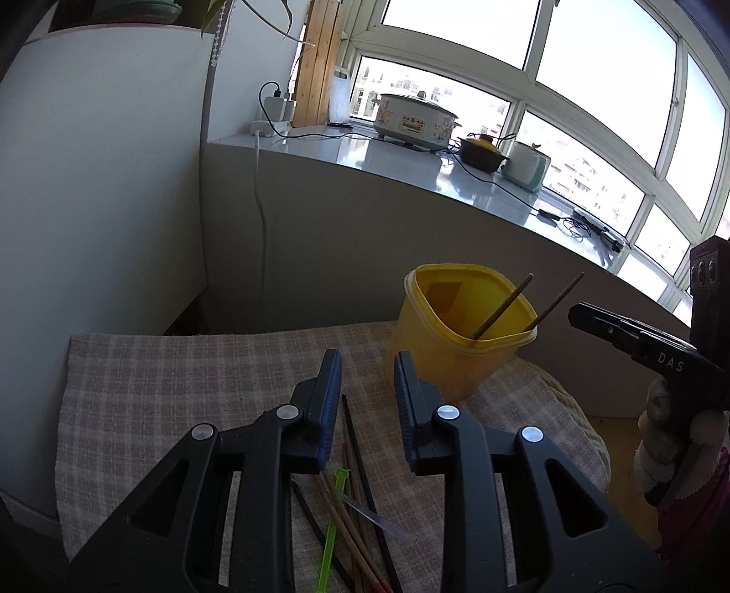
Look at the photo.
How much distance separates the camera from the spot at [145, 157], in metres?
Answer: 0.270 metres
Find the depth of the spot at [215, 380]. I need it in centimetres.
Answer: 26.6 centimetres
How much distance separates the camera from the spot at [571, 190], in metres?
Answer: 0.964 metres
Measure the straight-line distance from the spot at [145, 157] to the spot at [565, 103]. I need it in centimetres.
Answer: 133.7 centimetres
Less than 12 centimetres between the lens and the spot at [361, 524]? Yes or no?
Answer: No
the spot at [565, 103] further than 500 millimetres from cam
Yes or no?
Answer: Yes
